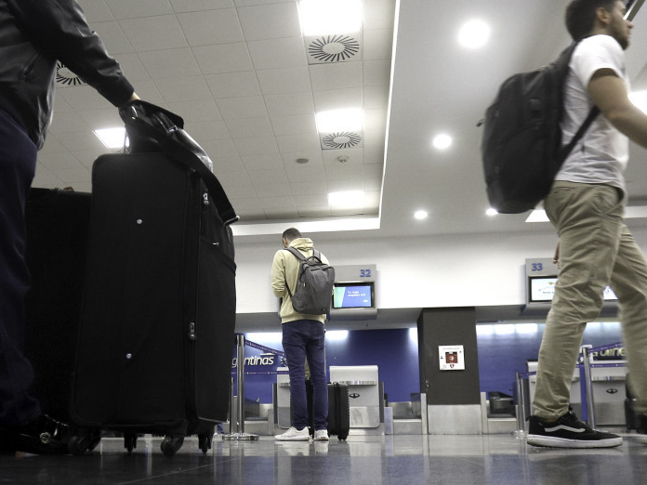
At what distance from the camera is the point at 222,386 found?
2300mm

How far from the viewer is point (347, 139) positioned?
384 inches

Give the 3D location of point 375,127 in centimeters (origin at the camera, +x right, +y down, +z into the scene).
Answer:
(63, -144, 946)

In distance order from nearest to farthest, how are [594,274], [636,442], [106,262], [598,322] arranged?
[106,262] < [594,274] < [636,442] < [598,322]

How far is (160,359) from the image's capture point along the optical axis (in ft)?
6.26

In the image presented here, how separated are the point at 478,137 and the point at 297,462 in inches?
298

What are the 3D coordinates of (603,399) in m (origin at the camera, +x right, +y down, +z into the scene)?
(3.65, 2.06, 10.61)

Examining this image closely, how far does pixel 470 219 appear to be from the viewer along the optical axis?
12.5 meters

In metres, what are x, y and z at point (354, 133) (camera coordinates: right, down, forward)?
(0.38, -1.38, 9.57)

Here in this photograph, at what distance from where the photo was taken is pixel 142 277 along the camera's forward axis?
195cm

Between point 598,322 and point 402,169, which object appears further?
point 598,322

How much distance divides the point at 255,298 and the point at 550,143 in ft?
36.2

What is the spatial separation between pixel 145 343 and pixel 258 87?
21.2 ft

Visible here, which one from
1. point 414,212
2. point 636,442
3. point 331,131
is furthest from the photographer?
point 414,212

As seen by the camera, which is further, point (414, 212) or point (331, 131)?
point (414, 212)

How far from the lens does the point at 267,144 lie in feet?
32.0

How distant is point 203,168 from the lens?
2.06 meters

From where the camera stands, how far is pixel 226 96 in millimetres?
8235

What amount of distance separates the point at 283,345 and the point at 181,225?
140 inches

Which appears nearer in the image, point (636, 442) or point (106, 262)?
point (106, 262)

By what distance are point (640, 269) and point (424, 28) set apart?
4164 millimetres

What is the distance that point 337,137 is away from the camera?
965 centimetres

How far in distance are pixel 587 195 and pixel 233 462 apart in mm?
1533
